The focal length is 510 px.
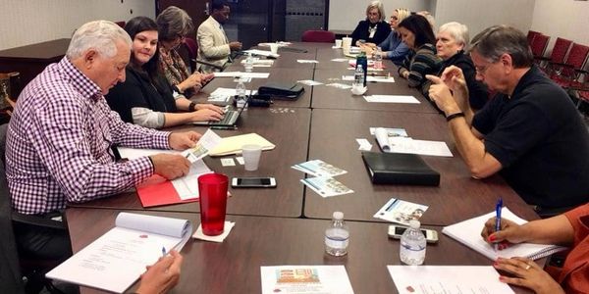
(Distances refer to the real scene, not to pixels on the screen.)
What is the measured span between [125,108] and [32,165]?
33.5 inches

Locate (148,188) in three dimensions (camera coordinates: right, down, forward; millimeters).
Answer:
(-509, 146, 1765)

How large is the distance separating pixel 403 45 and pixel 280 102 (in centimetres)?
285

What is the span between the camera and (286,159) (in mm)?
2119

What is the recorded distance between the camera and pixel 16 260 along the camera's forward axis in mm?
1660

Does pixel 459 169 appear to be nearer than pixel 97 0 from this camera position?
Yes

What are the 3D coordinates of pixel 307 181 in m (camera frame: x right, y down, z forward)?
(0.05, 0.13, 1.88)

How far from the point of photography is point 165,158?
5.93 feet

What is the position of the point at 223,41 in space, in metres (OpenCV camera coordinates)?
(-0.80, -1.19, 5.70)

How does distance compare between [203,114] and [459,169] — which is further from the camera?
[203,114]

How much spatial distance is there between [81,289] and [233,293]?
0.35m

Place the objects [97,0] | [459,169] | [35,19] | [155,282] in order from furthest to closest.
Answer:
[97,0] > [35,19] > [459,169] > [155,282]

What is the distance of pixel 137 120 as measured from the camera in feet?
8.45

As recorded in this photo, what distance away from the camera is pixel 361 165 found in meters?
2.09

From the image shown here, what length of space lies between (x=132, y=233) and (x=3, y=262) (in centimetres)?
53

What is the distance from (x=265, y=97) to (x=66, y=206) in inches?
65.3

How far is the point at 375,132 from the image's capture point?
2486 millimetres

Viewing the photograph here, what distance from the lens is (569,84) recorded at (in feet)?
18.9

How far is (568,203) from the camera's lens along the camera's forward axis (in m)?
2.01

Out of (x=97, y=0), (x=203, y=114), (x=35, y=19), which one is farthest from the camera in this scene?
(x=97, y=0)

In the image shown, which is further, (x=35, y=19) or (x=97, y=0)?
(x=97, y=0)

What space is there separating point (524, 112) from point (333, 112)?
1232 millimetres

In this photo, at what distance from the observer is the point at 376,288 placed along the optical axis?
122 centimetres
